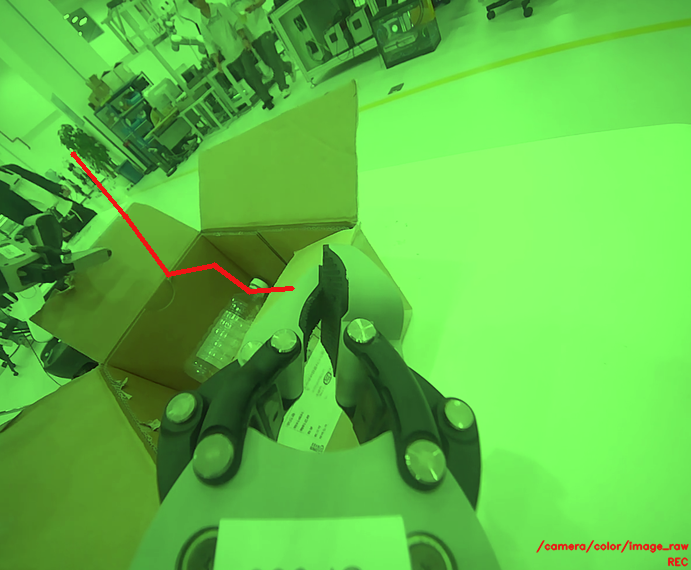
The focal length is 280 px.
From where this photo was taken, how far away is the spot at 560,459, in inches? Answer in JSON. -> {"answer_in": 8.8}
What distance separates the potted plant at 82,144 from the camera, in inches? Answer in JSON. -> {"answer_in": 167.7}
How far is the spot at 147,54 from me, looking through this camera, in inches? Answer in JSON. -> {"answer_in": 154.9}
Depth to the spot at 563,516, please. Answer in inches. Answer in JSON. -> {"answer_in": 8.0}
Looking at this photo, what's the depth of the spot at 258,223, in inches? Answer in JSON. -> {"answer_in": 13.1}
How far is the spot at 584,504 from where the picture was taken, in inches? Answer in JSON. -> {"answer_in": 8.0}
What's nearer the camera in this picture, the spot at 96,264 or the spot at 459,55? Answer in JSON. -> {"answer": "spot at 96,264"}
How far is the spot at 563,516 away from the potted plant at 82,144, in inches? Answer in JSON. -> {"answer_in": 268.7}
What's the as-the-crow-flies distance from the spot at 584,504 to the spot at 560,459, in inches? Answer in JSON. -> {"answer_in": 1.3}
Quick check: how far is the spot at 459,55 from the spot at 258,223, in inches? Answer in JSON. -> {"answer_in": 100.7}
